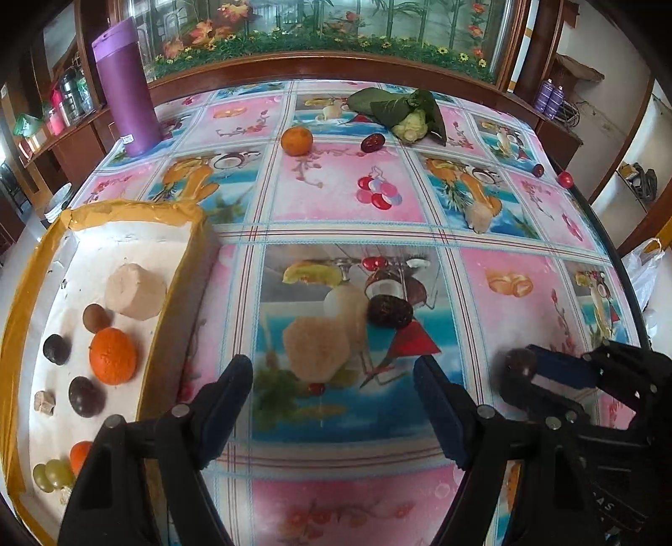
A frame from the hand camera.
I want to know how far the dark passion fruit at <389, 311> is from the red date at <372, 142>.
Answer:
18.9 cm.
What's the camera's distance to the leafy green vegetable at <409, 115>?
Answer:
23.7 cm.
Need the dark passion fruit at <389, 311>'s length.
Answer:
2.7 cm.
What's the grasp width for the pale cut chunk at <317, 346>?
Answer:
2.8 cm.
Looking at the picture, what's the actual width of the dark passion fruit at <389, 311>?
Answer:
1.9 cm.
